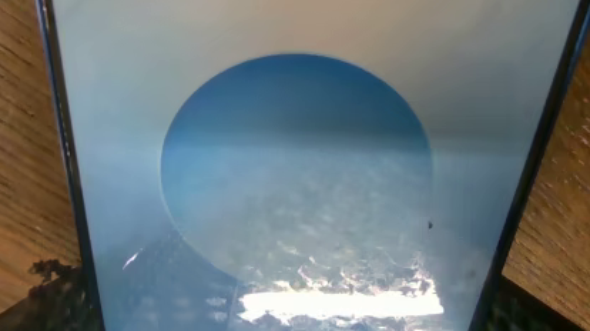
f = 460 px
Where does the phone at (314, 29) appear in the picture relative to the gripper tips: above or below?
above
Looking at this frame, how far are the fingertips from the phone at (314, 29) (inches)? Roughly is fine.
2 in
